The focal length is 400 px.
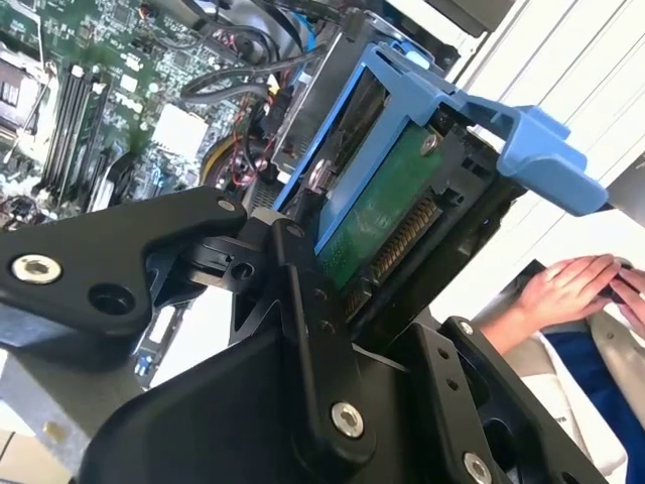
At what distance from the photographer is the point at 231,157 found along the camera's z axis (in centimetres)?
36.5

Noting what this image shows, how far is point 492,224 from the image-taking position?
0.298 ft

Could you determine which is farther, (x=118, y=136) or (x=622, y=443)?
(x=622, y=443)

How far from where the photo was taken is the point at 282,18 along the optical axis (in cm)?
26.9

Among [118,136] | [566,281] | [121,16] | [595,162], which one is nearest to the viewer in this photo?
[121,16]

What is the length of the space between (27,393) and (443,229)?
85mm

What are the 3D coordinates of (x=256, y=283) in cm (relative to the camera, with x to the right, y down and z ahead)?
(-1.8, 1.2, 11.2)

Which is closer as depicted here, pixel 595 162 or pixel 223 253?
pixel 223 253

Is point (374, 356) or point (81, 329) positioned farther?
point (374, 356)

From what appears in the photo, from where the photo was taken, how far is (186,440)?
0.058m

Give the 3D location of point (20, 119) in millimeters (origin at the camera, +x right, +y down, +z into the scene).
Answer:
(-301, -121, 396)

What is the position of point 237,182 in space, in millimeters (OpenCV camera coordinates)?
(-81, -57, 389)

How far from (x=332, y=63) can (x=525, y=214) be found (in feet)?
1.074

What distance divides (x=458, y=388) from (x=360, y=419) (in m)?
0.033

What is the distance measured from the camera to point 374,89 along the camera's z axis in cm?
15.3

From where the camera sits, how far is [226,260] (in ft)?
0.354

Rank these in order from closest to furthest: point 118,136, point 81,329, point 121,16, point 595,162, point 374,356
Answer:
point 81,329 < point 374,356 < point 121,16 < point 118,136 < point 595,162

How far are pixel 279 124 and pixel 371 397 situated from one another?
11.69 inches

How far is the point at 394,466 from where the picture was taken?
2.83 inches

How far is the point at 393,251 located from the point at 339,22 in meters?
0.165

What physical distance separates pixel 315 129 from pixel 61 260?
22.1cm

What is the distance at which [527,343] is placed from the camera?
73.3 cm

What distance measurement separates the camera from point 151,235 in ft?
0.278
